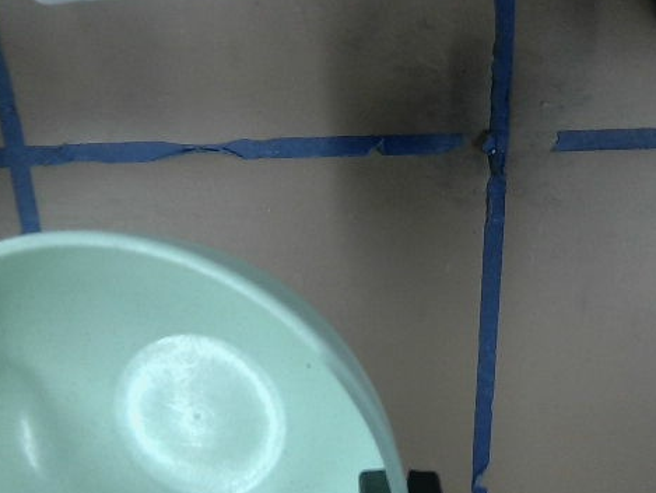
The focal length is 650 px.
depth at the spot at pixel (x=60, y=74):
0.315 meters
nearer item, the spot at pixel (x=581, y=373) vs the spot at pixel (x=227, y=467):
the spot at pixel (x=227, y=467)
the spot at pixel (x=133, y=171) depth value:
0.327 meters
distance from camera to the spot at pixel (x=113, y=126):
0.321 meters
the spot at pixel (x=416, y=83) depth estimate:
0.311 meters
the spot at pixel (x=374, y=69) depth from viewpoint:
0.310 meters
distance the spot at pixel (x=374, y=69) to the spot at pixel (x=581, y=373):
0.200 meters
